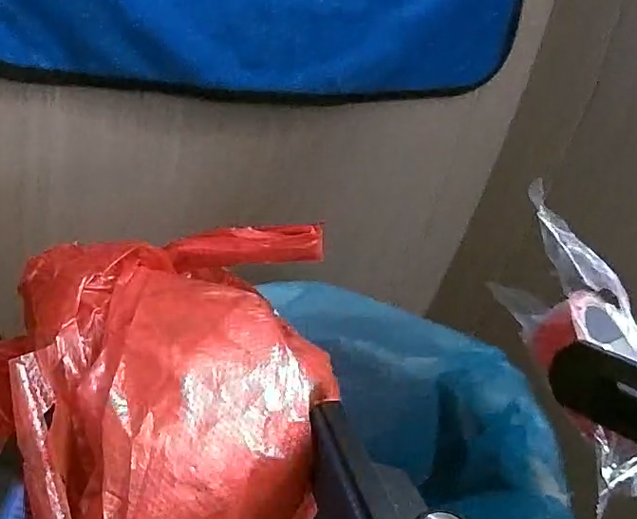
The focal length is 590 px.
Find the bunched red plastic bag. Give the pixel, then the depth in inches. [182, 425], 3.8 inches
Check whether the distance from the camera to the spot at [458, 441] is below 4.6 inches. no
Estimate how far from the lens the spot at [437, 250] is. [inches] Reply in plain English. From the lens, the spot at [437, 250] is about 19.9 inches away.
